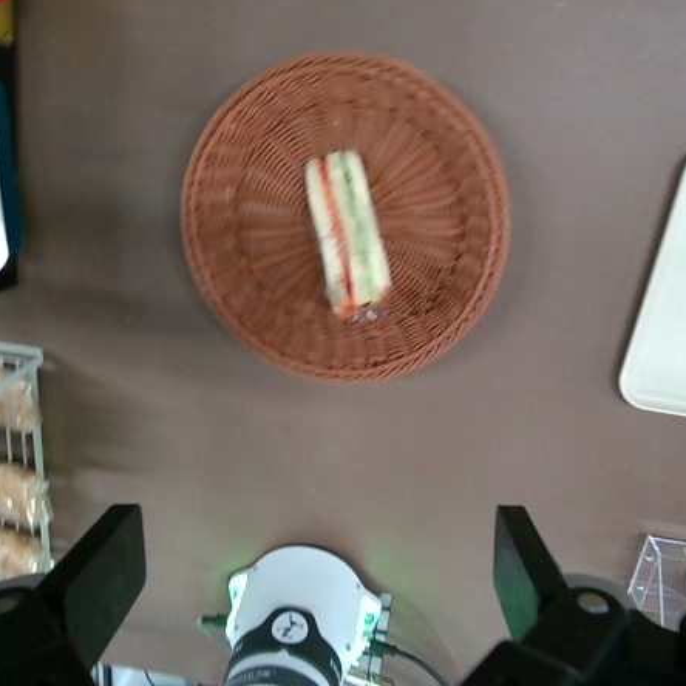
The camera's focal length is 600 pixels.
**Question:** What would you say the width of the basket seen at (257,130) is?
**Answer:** Around 11.5 in, I'd say.

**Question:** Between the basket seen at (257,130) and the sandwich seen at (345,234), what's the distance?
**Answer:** About 5.4 in, straight-line.

